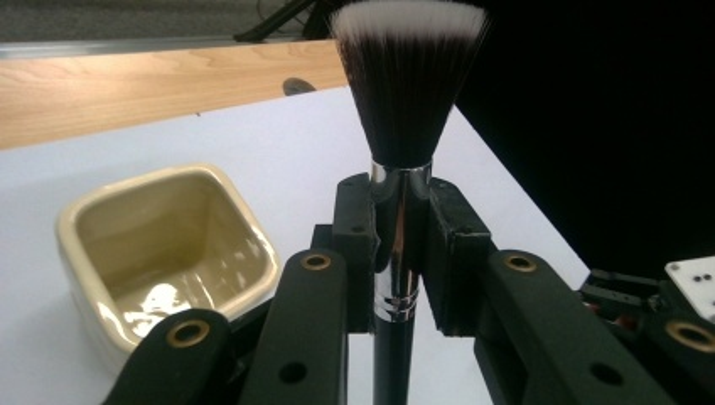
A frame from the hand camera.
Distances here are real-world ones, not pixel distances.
* **range point <14, 248> to point <324, 59>:** 0.41 metres
* **farther from camera (point <395, 270> vs the cup seen at <159, 245>):** The cup seen at <159, 245>
* **point <324, 59> z-depth:** 0.53 metres
* **point <645, 301> camera depth:** 0.34 metres
* **lens-to-point <474, 134> distance:** 0.58 metres
* **distance camera to point <63, 304>:** 0.23 metres
* **depth at point <14, 248>:** 0.23 metres
